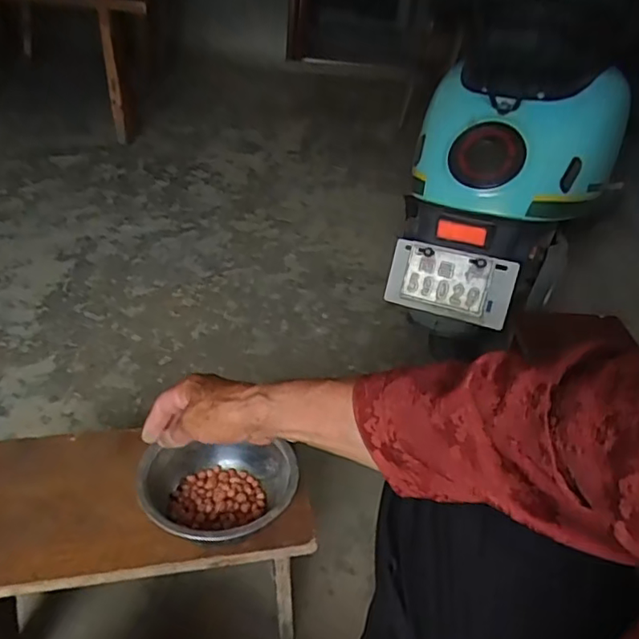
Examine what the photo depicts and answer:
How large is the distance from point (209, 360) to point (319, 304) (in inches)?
13.72

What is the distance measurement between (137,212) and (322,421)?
1.651 meters

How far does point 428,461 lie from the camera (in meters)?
0.375

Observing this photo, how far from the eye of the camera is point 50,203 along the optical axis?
1.892 m

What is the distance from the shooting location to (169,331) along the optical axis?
127.9cm

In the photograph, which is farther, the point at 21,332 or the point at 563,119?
the point at 21,332

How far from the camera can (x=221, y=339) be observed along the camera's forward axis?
1.288m

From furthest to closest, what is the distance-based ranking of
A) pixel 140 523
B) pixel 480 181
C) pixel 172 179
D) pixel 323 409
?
pixel 172 179 → pixel 480 181 → pixel 140 523 → pixel 323 409

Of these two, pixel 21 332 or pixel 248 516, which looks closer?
pixel 248 516

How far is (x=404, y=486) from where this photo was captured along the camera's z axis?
40.5 cm

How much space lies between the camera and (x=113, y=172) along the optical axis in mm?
2178

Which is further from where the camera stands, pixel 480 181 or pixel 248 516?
pixel 480 181

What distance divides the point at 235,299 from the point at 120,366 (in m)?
0.361

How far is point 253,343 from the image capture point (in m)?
1.268

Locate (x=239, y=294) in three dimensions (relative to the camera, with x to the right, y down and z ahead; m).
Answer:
(-0.208, -0.066, 1.457)

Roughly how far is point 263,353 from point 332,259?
51.7cm

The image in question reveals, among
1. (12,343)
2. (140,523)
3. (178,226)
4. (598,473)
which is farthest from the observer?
(178,226)

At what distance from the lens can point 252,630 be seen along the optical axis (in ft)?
2.424

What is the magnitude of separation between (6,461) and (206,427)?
0.358 meters

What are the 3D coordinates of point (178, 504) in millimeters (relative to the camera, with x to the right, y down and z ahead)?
(-157, 206, 624)

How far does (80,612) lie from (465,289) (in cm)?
74.0

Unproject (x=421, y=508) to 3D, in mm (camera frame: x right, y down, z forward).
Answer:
(74, 137, 406)

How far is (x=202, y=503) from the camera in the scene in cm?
62.0
